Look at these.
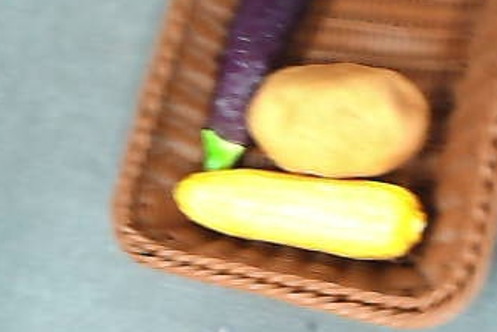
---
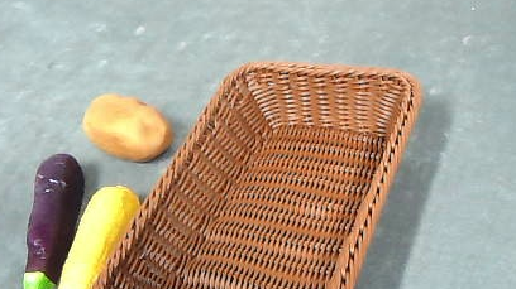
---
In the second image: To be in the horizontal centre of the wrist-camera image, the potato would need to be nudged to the right.
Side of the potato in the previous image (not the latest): right.
